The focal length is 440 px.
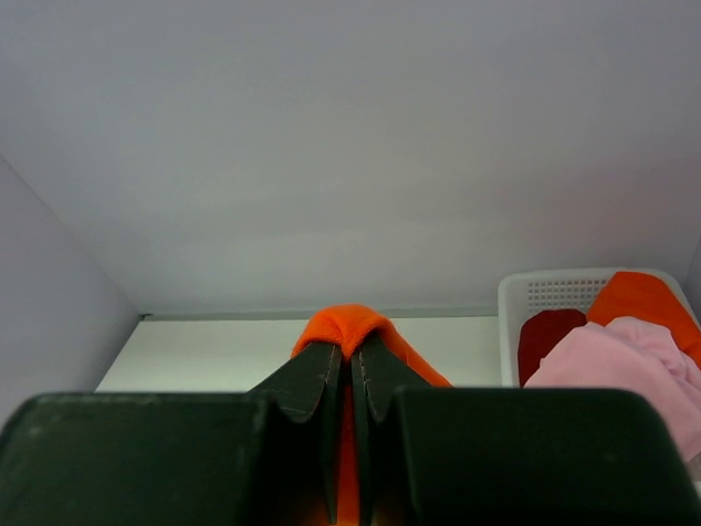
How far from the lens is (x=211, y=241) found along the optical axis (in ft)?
2.87

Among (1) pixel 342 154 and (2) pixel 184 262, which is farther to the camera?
(2) pixel 184 262

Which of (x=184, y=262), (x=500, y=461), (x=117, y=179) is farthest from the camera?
(x=184, y=262)

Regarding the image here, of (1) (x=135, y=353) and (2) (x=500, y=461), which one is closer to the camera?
(2) (x=500, y=461)

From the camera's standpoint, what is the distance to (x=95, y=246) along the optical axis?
0.95 m

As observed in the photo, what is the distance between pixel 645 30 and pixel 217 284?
85.5 cm

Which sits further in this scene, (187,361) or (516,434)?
(187,361)

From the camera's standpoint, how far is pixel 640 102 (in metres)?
0.56

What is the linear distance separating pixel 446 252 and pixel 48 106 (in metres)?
0.72

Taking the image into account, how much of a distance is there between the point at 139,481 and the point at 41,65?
84.9 centimetres

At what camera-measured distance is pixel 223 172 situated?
750 millimetres

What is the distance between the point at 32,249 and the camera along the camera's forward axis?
0.86 meters

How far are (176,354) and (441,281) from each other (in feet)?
1.97

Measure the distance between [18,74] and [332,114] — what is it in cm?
51.1

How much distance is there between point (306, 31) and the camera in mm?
564

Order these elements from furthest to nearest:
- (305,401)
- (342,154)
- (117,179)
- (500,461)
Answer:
(117,179) → (342,154) → (305,401) → (500,461)

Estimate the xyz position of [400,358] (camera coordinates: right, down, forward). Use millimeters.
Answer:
(12, 22, 102)

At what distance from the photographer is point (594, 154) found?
0.61 metres

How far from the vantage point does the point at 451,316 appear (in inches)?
33.99

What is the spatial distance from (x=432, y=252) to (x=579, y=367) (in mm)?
310

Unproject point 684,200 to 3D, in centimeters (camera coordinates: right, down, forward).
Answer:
(49.3, -9.2, 63.9)

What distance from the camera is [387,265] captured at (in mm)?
837

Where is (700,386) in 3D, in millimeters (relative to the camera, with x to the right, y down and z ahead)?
(410, 145, 509)
